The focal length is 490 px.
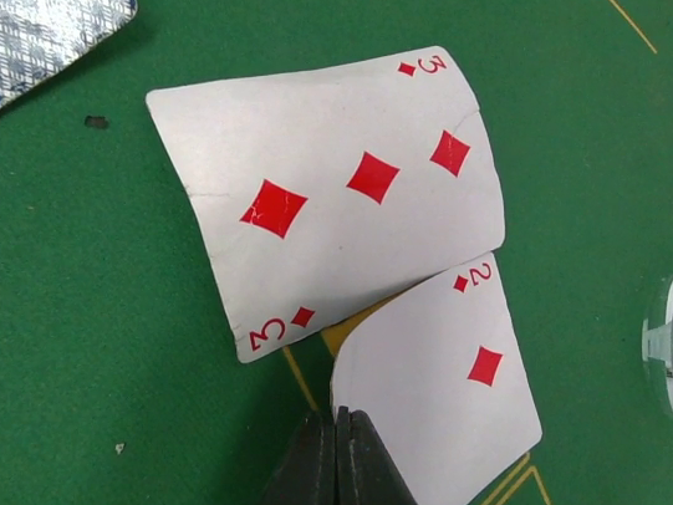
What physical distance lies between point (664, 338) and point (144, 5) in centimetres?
19.7

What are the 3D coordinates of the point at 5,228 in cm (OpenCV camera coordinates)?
(-5.9, -0.4, 8.5)

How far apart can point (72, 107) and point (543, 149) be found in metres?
0.138

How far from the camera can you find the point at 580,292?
0.545ft

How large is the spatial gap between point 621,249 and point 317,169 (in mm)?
132

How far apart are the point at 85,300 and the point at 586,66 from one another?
182 mm

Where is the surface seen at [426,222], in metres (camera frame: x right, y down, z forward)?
(0.023, -0.008, 0.124)

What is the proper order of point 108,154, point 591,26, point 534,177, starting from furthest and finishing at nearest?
point 591,26 > point 534,177 > point 108,154

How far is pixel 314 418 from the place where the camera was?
3.44 inches

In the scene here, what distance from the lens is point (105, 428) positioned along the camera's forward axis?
0.294 ft

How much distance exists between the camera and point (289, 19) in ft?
0.386

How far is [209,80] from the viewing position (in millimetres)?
106

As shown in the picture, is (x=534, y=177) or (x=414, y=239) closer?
(x=414, y=239)

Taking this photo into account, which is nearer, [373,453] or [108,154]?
[373,453]

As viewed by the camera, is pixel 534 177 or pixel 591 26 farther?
pixel 591 26

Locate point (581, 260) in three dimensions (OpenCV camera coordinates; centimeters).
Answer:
(8.4, 0.3, 16.8)

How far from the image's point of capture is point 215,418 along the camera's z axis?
100mm

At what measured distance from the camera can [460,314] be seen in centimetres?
13.1

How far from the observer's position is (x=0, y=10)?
8.3 cm

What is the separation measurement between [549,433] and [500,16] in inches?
5.26

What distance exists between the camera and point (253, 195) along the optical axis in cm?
10.1

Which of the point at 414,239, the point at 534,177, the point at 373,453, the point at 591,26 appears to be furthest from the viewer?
the point at 591,26

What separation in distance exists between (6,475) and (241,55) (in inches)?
3.75
